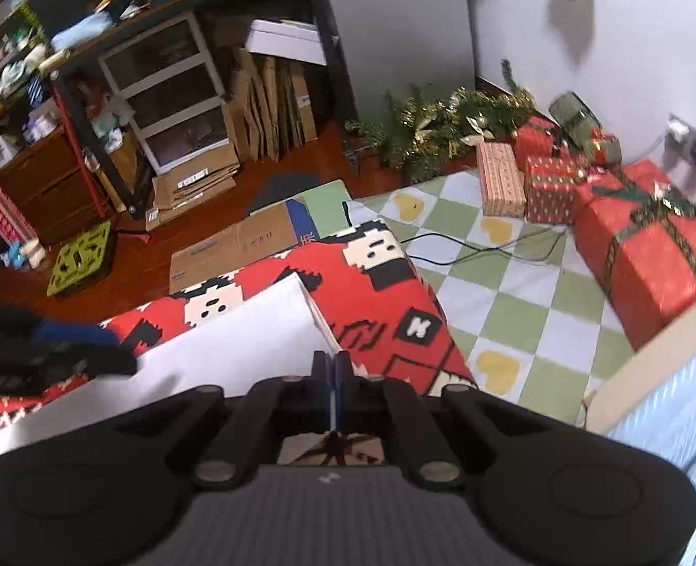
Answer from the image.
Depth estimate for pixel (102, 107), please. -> 122.9 cm from the camera.
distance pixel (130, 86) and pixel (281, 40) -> About 71.8 cm apart.
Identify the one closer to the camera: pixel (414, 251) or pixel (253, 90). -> Going with pixel (414, 251).
